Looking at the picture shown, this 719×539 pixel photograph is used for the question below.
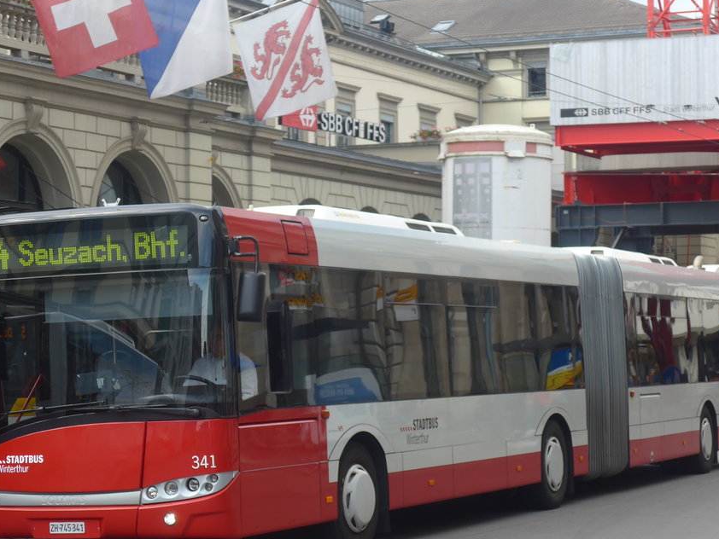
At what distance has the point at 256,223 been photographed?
11362mm

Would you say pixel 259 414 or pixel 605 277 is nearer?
pixel 259 414

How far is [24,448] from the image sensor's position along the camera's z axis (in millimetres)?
10844

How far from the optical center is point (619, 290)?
18.0m

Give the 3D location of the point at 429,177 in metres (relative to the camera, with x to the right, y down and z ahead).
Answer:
(2.08, -2.74, 44.48)

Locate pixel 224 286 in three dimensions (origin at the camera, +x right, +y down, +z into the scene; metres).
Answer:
(-0.97, 0.13, 10.68)

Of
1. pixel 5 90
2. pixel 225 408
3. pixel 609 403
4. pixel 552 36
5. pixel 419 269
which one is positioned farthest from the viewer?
pixel 552 36

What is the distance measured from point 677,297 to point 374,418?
8398 millimetres

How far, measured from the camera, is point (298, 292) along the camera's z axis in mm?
11798

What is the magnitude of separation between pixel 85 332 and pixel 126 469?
3.40ft

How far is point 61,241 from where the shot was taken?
431 inches

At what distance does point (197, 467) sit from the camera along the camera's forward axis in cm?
1050

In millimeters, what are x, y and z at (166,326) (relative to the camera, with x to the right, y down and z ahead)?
(-1380, 405, 10627)

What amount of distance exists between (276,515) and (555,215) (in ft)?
123

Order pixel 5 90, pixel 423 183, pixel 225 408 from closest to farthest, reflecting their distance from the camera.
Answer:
pixel 225 408, pixel 5 90, pixel 423 183

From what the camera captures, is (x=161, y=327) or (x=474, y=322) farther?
(x=474, y=322)

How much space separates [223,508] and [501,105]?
53.2 metres

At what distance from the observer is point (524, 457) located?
15.4 metres

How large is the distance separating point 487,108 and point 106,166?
36.1m

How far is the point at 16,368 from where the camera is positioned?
1097cm

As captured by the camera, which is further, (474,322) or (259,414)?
(474,322)

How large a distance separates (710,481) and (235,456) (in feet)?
32.5

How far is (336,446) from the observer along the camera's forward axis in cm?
1201
